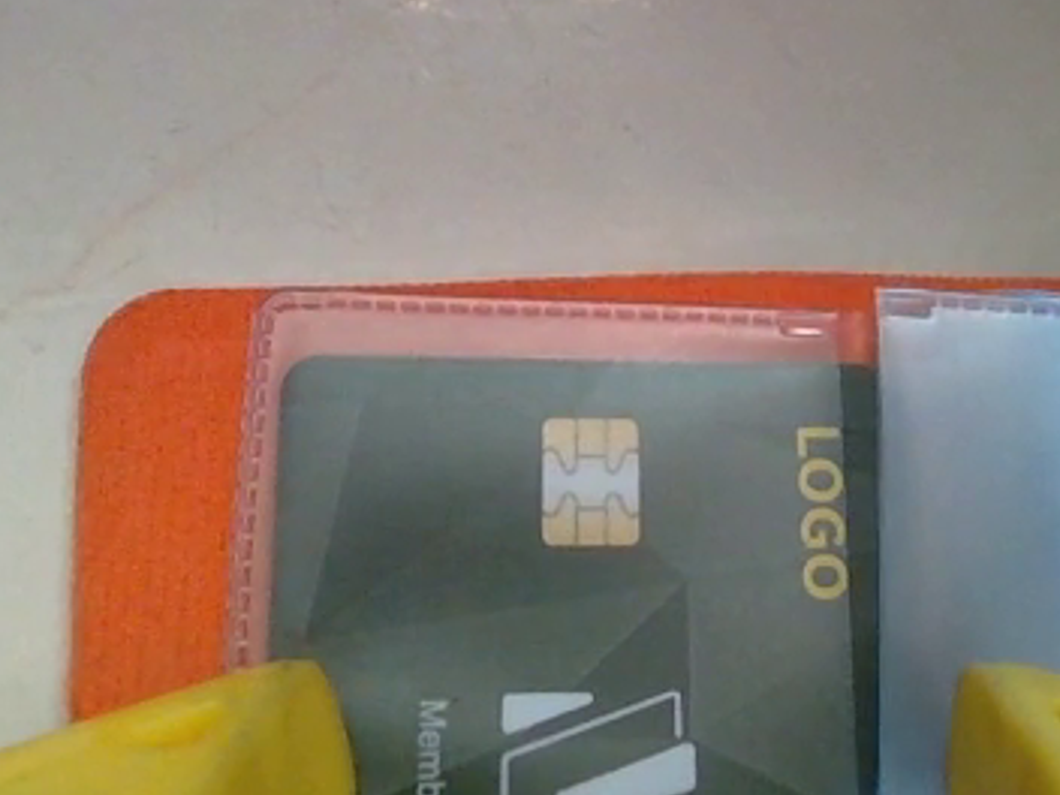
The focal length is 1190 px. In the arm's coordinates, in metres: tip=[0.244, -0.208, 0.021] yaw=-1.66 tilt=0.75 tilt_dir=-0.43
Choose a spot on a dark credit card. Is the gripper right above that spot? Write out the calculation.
Dark credit card: pixel (552, 618)
Spot straight below the gripper: (614, 720)
Offset right in the picture ≈ -0.005 m
Offset up in the picture ≈ 0.009 m
Picture right, in the arm's axes = (cos(yaw), sin(yaw)) = (cos(-1.66), sin(-1.66)) = (-0.089, -0.996)
Picture up, in the arm's axes = (-sin(yaw), cos(yaw)) = (0.996, -0.089)
Move = offset right * picture right + offset up * picture up = -0.005 * (-0.089, -0.996) + 0.009 * (0.996, -0.089) = (0.009, 0.004) m
New position = tip + move = (0.244, -0.208) + (0.009, 0.004) = (0.253, -0.204) m
Distance to move = sqrt(0.009^2 + 0.004^2) = 0.010 m
Lined up (within 0.02 m)? 0.010 < 0.02, so yes
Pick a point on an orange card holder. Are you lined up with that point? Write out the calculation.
Orange card holder: pixel (158, 504)
Spot straight below the gripper: (614, 720)
Offset right in the picture ≈ -0.038 m
Offset up in the picture ≈ 0.019 m
Picture right, in the arm's axes = (cos(yaw), sin(yaw)) = (cos(-1.66), sin(-1.66)) = (-0.089, -0.996)
Picture up, in the arm's axes = (-sin(yaw), cos(yaw)) = (0.996, -0.089)
Move = offset right * picture right + offset up * picture up = -0.038 * (-0.089, -0.996) + 0.019 * (0.996, -0.089) = (0.022, 0.036) m
New position = tip + move = (0.244, -0.208) + (0.022, 0.036) = (0.266, -0.172) m
Distance to move = sqrt(0.022^2 + 0.036^2) = 0.042 m
Lined up (within 0.02 m)? 0.042 >= 0.02, so no
